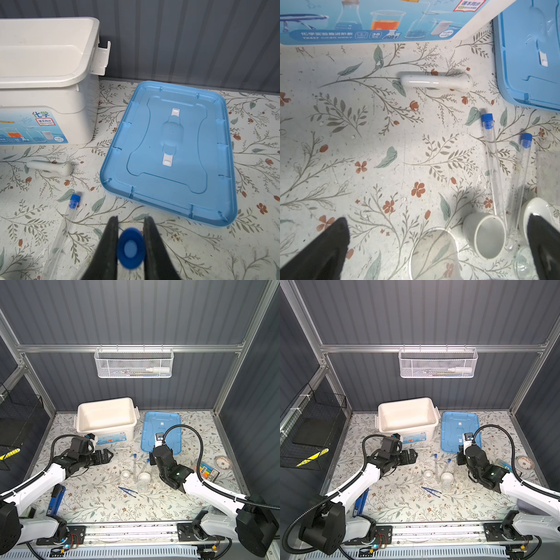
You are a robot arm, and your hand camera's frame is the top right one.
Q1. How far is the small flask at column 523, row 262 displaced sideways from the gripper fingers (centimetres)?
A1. Right by 12.5 cm.

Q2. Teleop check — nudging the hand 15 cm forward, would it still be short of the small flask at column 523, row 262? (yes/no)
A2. No.

